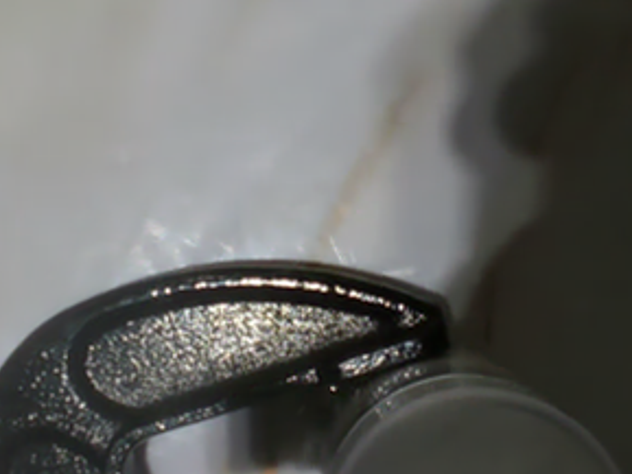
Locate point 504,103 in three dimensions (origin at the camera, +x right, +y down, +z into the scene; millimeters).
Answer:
(54, -38, 287)

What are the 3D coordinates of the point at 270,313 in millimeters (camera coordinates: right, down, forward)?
(-13, 21, 270)

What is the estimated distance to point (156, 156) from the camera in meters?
0.29

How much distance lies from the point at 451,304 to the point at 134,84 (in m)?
0.11

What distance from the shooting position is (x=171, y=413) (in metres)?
0.27

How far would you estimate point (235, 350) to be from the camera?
0.887 ft

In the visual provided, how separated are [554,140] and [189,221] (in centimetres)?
10.8

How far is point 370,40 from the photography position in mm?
287

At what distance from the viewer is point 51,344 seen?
27.1 cm

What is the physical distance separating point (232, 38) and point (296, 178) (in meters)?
0.04

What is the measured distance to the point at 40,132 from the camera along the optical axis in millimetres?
287

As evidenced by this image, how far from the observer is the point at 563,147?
0.940 feet

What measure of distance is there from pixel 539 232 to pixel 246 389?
9.5 centimetres

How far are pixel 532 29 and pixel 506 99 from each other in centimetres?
2.1

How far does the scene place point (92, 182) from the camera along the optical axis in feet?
0.94

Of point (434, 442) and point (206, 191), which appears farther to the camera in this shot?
point (206, 191)

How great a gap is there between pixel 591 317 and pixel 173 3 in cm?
15.1

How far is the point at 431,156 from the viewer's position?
0.29 meters

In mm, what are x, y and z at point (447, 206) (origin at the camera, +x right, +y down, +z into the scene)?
(38, -9, 286)

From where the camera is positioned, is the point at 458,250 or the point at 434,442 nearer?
the point at 434,442

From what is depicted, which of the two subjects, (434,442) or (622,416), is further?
(622,416)
